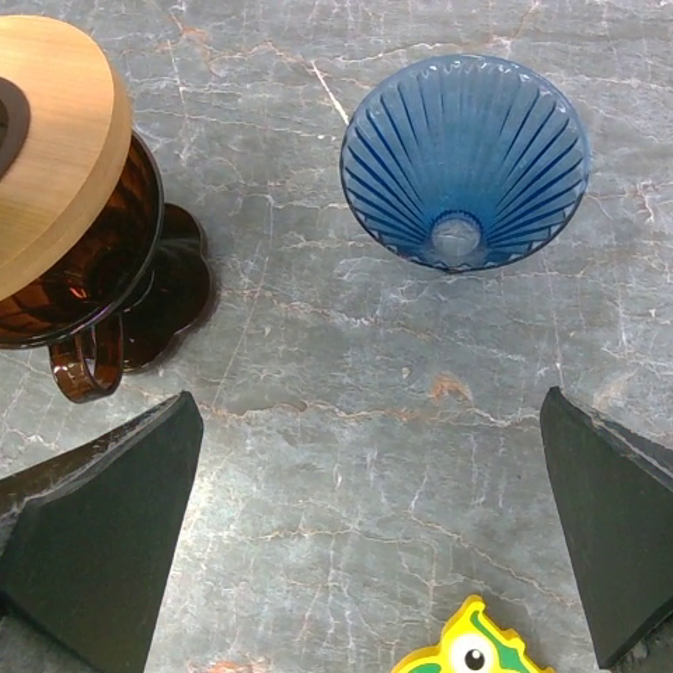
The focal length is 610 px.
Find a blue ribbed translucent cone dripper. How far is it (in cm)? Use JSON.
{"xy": [464, 154], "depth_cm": 27.6}
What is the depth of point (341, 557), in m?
0.275
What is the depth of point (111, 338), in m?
0.249
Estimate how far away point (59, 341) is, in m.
0.225
